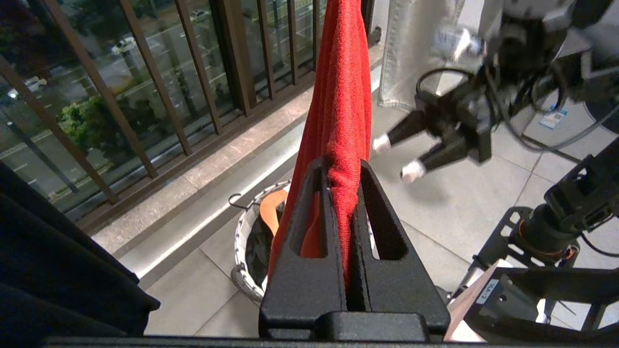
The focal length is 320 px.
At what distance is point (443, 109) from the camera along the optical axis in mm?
363

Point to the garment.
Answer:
(341, 96)

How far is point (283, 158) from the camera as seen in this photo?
135.4 cm

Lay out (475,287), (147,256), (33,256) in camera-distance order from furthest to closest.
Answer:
1. (147,256)
2. (475,287)
3. (33,256)

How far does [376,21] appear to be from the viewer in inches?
59.58

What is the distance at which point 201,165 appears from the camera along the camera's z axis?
3.517 feet

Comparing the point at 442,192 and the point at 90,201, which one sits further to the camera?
the point at 442,192

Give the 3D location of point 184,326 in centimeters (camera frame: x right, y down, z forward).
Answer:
(-41.2, 48.7, 102.3)

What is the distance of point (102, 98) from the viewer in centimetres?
79.2

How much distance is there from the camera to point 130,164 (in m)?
0.94

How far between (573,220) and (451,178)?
859 millimetres

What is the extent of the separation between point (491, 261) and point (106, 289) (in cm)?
68.8

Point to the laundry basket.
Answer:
(240, 242)

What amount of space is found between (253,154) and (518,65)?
0.90 meters

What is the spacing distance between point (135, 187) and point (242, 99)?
0.46 m

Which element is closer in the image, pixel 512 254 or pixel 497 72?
pixel 497 72

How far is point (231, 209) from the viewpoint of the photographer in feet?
4.04

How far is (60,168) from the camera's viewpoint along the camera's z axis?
802 millimetres

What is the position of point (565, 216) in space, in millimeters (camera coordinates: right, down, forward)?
(451, 67, 548)

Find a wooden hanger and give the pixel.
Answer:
(271, 215)
